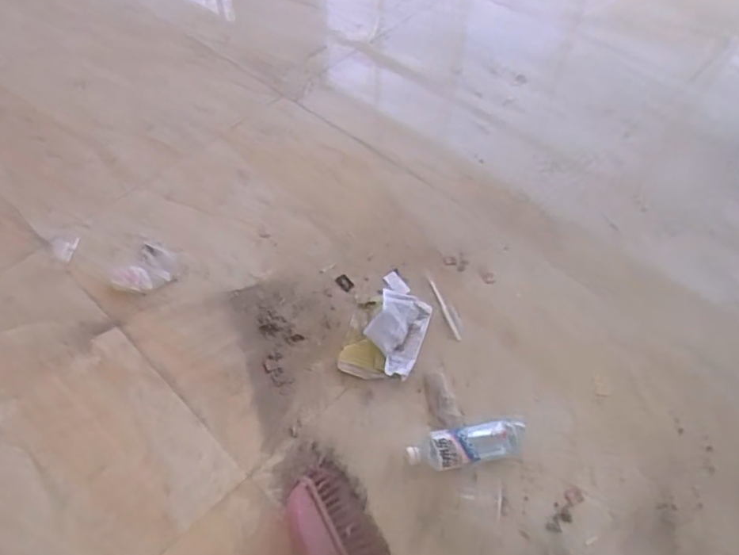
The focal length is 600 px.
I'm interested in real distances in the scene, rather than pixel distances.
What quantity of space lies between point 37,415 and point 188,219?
1.835ft

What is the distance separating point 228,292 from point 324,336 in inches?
9.15

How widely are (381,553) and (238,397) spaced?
1.266 ft

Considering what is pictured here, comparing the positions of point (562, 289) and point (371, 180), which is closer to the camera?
point (562, 289)

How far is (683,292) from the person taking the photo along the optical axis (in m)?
1.35

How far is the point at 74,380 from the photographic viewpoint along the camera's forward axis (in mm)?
1146

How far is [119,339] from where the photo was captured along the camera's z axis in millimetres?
1204

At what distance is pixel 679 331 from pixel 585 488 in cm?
39.4

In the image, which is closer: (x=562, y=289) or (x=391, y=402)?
(x=391, y=402)

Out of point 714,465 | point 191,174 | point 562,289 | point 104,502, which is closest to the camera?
point 104,502

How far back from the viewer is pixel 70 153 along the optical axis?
4.996 feet

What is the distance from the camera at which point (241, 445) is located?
1.10 metres

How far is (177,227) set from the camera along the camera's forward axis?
1.40 metres

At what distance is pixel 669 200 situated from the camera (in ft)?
4.89

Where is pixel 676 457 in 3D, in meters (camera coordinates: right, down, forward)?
(0.525, 0.314, 1.128)

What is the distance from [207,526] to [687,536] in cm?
79.2

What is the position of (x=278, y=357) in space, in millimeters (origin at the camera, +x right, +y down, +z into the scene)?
(-188, 160, 1192)

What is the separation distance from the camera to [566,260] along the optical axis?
1340mm

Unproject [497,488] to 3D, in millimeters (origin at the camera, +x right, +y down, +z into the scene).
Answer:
(208, 355, 1045)

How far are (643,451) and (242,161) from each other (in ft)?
3.52

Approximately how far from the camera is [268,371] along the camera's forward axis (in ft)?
3.86

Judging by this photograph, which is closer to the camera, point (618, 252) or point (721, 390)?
point (721, 390)

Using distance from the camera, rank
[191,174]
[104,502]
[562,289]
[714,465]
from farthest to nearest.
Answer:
[191,174]
[562,289]
[714,465]
[104,502]
